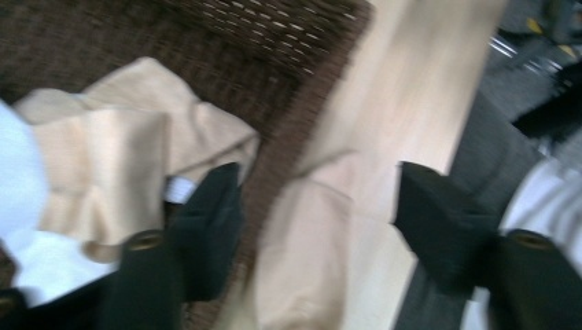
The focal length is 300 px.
[INFO] depth at the surface at [312, 116]: 0.14 m
[INFO] depth at the surface at [273, 282]: 0.24 m
[INFO] depth at the surface at [275, 263]: 0.24 m
[INFO] depth at the surface at [283, 270]: 0.24 m
[INFO] depth at the surface at [216, 158]: 0.22 m
[INFO] depth at the surface at [457, 239]: 0.07 m
